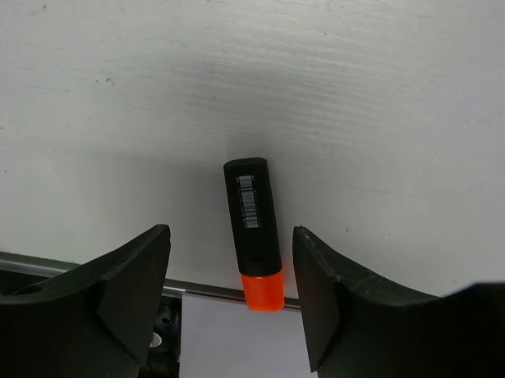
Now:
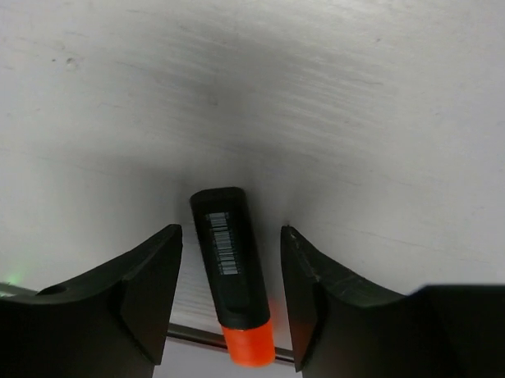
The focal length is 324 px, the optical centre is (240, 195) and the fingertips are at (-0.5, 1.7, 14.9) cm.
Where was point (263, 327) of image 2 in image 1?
[276, 276]
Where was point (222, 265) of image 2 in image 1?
[246, 219]
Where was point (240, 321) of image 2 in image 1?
[257, 268]
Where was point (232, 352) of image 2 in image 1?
[249, 298]
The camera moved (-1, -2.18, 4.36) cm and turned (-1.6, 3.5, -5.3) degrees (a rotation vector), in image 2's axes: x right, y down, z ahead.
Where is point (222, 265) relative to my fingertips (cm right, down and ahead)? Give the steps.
Match in image 1: (246, 219)
Lens distortion: small
Corrected for the turn = (246, 219) rotated by (1.6, -3.5, 5.3) degrees = (224, 209)
Shift in y = 209 − 265 = -56 px
Pixels from centre = 209 − 195 = 14 px
Depth = (focal length × move down − pixels from centre × move ahead) / shift = (324 × (-2.18) − 14 × 4.36) / (-56) = (-706.32 − 61.04) / (-56) = -767.36 / (-56) = 13.7 cm
Right of the camera = (x − centre x) × depth / focal length = (222 − 240) × 13.7 / 324 = -0.8 cm
Down from the camera = (y − centre y) × depth / focal length = (265 − 195) × 13.7 / 324 = 3.0 cm
From the fingertips = (right, down, depth) − fingertips = (-0.8, 3.0, 13.7) − (-0.5, 1.7, 14.9) = (-0.3, 1.3, -1.2) cm
Between the fingers? yes
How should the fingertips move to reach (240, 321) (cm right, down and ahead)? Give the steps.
Match in image 1: (257, 268)
Lens distortion: small
Corrected for the turn = (257, 268) rotated by (1.6, -3.5, 5.3) degrees = (231, 259)
Shift in y = 259 − 321 = -62 px
Pixels from centre = 259 − 195 = 64 px
Depth = (focal length × move down − pixels from centre × move ahead) / shift = (324 × (-2.18) − 64 × 4.36) / (-62) = (-706.32 − 279.04) / (-62) = -985.36 / (-62) = 15.9 cm
Right of the camera = (x − centre x) × depth / focal length = (240 − 240) × 15.9 / 324 = 0.0 cm
Down from the camera = (y − centre y) × depth / focal length = (321 − 195) × 15.9 / 324 = 6.2 cm
From the fingertips = (right, down, depth) − fingertips = (0.0, 6.2, 15.9) − (-0.5, 1.7, 14.9) = (0.5, 4.5, 1.0) cm
Between the fingers? no
